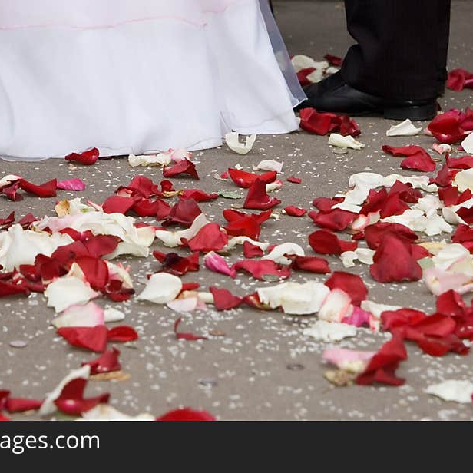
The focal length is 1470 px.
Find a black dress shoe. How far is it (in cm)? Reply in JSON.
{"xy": [363, 102], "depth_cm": 300.2}
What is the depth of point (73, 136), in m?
2.728
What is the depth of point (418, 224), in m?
2.370
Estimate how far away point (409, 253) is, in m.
2.233
